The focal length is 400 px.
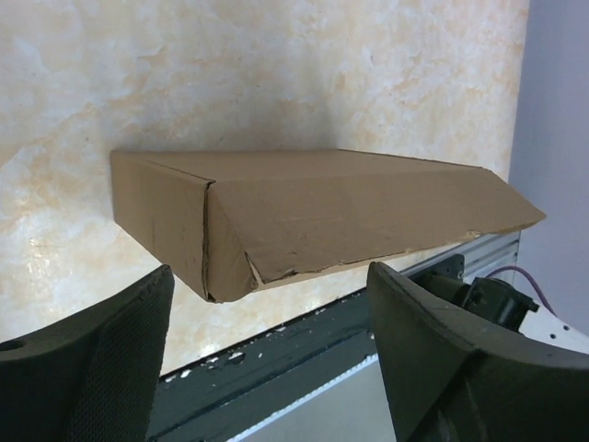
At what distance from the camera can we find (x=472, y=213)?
0.905ft

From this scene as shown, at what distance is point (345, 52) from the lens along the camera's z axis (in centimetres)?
45.5

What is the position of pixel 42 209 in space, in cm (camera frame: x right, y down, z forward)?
(-19.9, -0.9, 30.2)

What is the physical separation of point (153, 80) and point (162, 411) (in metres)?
0.329

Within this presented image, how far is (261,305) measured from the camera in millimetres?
463

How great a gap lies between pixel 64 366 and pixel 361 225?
0.167 m

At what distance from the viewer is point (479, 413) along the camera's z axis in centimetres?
7.1

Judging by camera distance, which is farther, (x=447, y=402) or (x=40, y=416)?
(x=447, y=402)

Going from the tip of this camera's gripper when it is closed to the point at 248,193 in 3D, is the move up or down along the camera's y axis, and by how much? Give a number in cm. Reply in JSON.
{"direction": "up", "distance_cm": 3.3}

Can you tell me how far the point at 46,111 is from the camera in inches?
11.38

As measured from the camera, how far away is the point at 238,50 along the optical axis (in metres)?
0.375

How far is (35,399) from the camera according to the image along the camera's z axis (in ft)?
0.195

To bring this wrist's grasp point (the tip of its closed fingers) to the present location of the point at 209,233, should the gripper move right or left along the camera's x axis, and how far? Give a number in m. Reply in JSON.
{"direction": "left", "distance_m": 0.033}

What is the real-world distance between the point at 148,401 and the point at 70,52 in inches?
11.12

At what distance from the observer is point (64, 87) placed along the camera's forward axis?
11.53 inches

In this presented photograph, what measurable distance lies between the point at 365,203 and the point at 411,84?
0.368 m

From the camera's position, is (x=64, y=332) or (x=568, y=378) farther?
(x=64, y=332)

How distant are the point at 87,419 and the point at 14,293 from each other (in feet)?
0.952

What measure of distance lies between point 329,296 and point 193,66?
330 millimetres

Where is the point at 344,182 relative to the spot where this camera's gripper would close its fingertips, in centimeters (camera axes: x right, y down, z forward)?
(3.8, -4.2, 8.9)

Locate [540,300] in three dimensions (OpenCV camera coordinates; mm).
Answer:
(500, 162, 832)

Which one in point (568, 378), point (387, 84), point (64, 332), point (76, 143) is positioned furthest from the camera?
point (387, 84)

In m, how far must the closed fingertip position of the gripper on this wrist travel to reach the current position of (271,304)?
0.334

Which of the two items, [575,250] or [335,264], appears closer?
[335,264]

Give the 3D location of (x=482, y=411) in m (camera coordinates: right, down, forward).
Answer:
(0.032, 0.033, 0.070)

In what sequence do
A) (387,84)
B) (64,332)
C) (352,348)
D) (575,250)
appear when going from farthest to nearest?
1. (575,250)
2. (352,348)
3. (387,84)
4. (64,332)

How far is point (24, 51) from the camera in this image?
0.893ft
